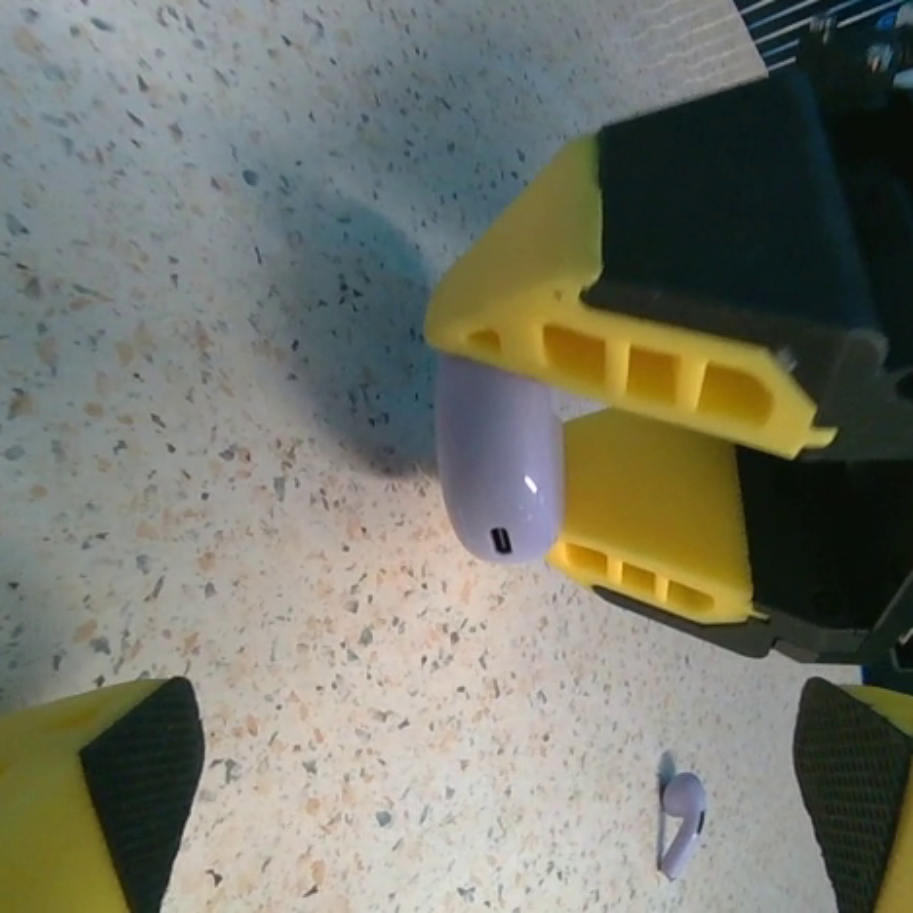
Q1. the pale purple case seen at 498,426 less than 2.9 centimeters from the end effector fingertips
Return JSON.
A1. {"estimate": false}

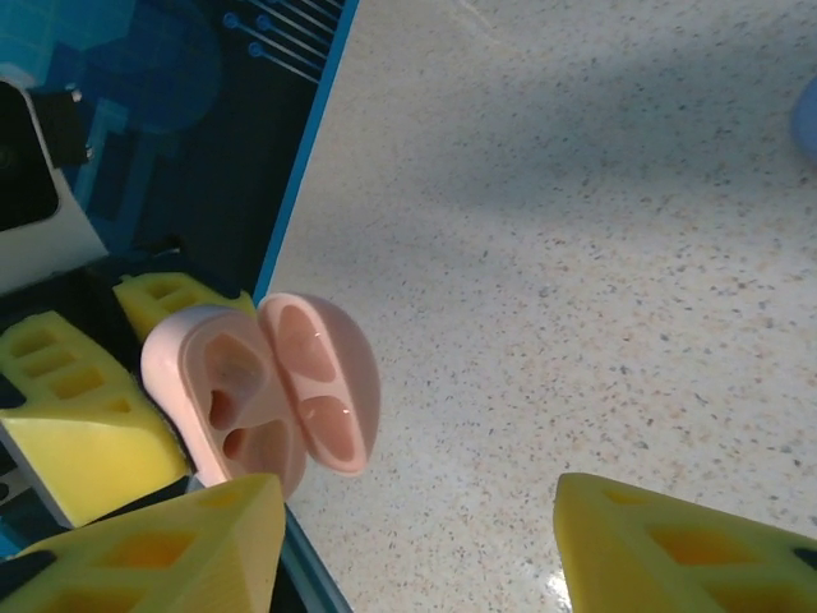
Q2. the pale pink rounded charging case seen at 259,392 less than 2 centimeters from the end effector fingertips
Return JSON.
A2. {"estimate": false}

